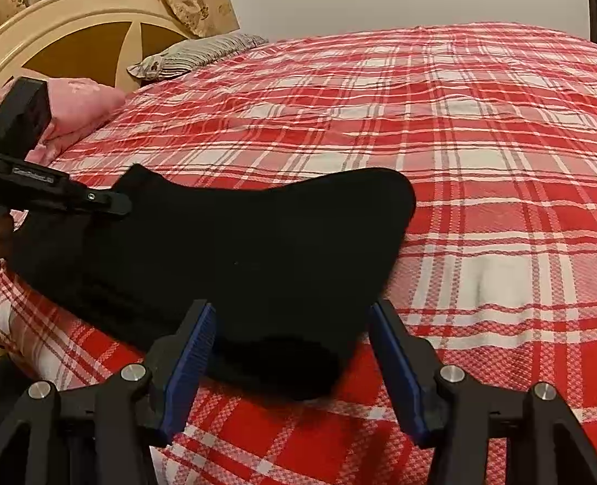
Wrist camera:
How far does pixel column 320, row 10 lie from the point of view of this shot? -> The camera sees pixel column 320, row 10 at a depth of 72.0 in.
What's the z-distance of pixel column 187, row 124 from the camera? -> Pixel column 187, row 124 has a depth from the camera of 21.9 in.
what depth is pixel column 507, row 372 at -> Looking through the camera, pixel column 507, row 372 is about 4.4 in away.
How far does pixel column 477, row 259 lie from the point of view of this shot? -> The z-distance from the camera to pixel column 477, row 259 is 6.9 in.
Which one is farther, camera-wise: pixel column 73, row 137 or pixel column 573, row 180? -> In terms of distance to the camera, between pixel column 73, row 137 and pixel column 573, row 180 the larger belongs to pixel column 73, row 137.
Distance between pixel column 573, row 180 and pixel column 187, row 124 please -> Measured in 3D, the distance from pixel column 573, row 180 to pixel column 187, row 124 is 22.7 in.
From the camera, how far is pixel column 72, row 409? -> By my estimate, pixel column 72, row 409 is 2.5 in from the camera.
